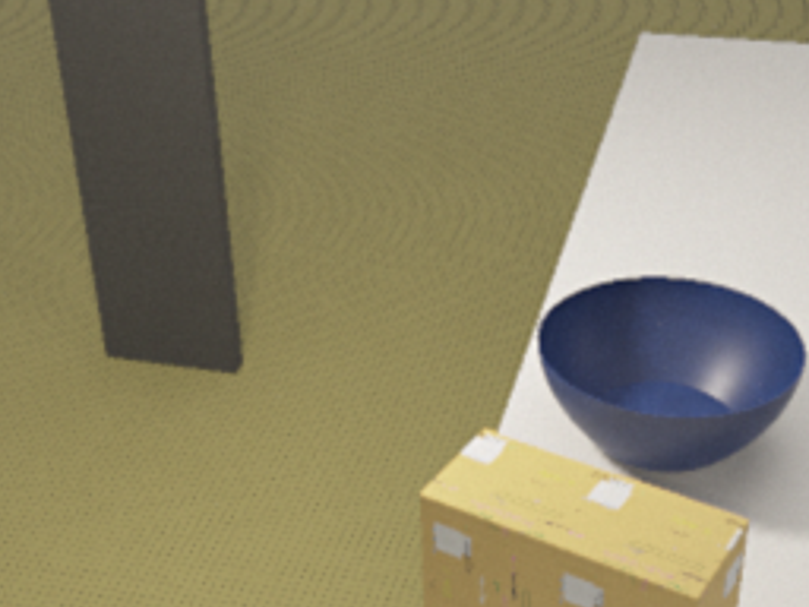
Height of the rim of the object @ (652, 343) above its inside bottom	9.8 centimeters
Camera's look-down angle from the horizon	30°
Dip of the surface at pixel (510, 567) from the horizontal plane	90°
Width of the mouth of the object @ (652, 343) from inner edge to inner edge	25.4 centimeters
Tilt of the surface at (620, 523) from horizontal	0°
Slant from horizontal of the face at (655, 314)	66°
